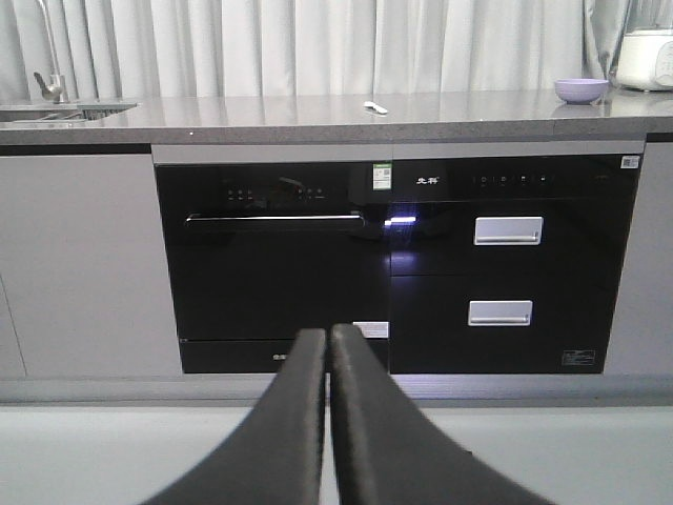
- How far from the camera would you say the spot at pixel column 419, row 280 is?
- approx. 1.38 m
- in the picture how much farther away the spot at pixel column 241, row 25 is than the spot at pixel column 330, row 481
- approx. 0.44 m
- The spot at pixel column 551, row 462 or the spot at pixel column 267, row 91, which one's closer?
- the spot at pixel column 551, row 462
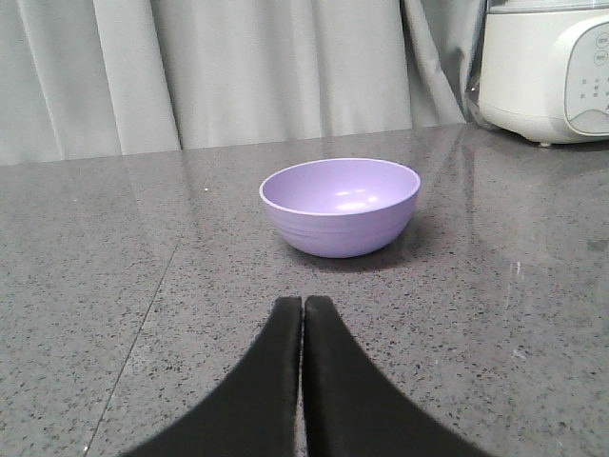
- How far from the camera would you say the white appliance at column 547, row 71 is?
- approx. 0.57 m
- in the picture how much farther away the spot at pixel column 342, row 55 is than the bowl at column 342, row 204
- approx. 0.30 m
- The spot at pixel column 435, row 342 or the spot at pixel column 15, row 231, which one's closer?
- the spot at pixel column 435, row 342
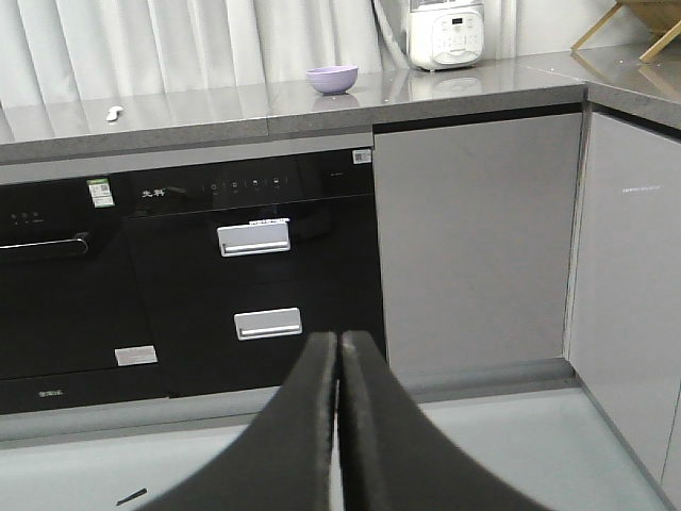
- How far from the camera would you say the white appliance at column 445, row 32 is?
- approx. 1.47 m
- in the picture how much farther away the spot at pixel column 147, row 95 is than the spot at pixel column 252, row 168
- approx. 0.49 m
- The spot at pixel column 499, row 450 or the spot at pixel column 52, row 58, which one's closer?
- the spot at pixel column 499, row 450
